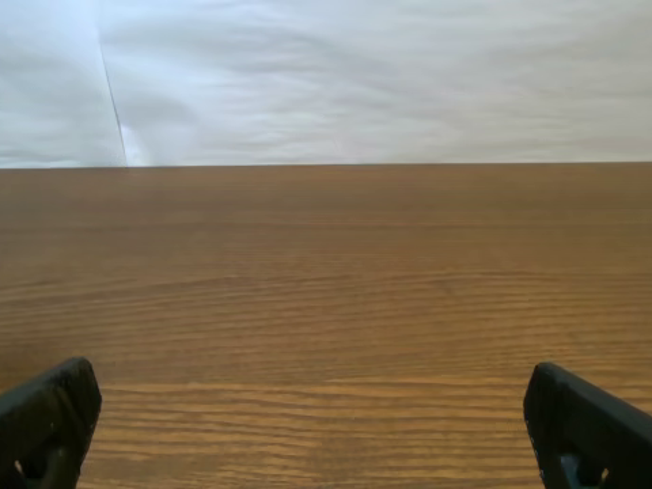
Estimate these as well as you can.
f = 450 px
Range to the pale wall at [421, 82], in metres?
0.583
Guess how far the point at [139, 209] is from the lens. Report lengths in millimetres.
518
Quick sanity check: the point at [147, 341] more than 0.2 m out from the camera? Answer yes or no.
Yes.
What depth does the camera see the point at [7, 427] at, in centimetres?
7.0
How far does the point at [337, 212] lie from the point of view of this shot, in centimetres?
52.1
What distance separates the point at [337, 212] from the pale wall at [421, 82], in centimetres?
21.4
